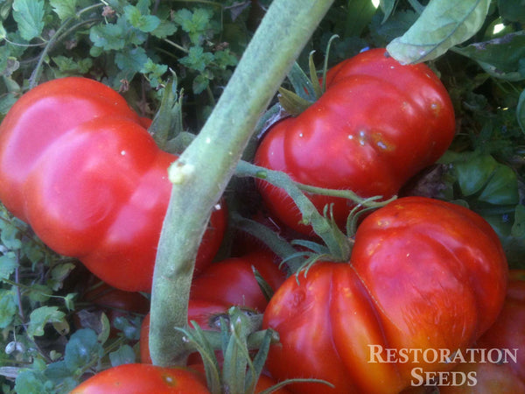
Tip to tip, the red tomato located at (360, 135) measures about 3.7 in.
The actual distance between the green leaf located at (473, 172) and the red tomato located at (360, 135) is close to 2.7 in.
